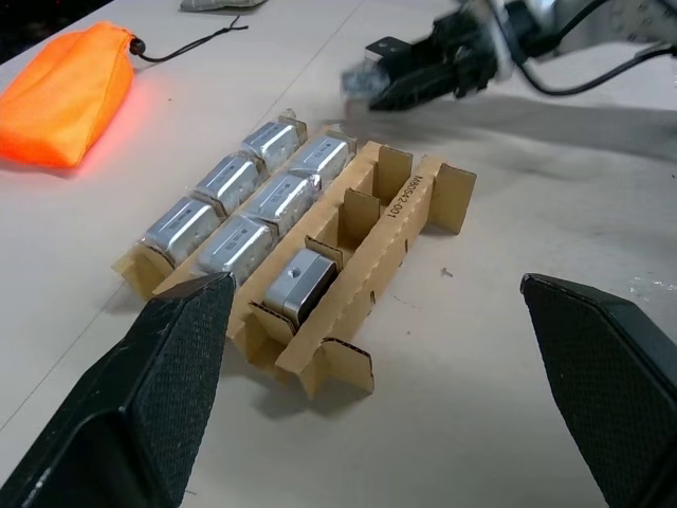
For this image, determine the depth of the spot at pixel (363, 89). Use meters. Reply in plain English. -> In camera coordinates, the spot at pixel (363, 89) has a depth of 0.347 m.
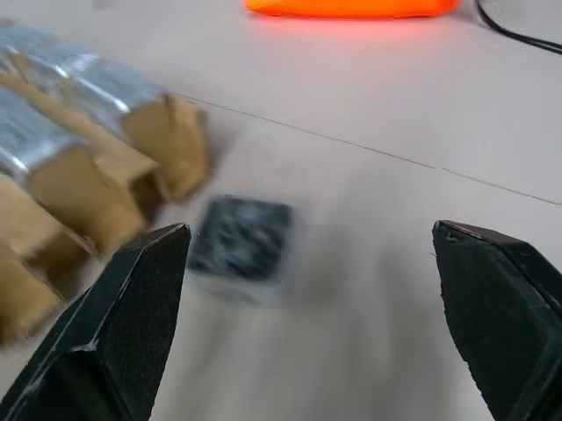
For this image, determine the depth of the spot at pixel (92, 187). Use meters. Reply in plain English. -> In camera coordinates, the spot at pixel (92, 187) has a depth of 0.153 m.
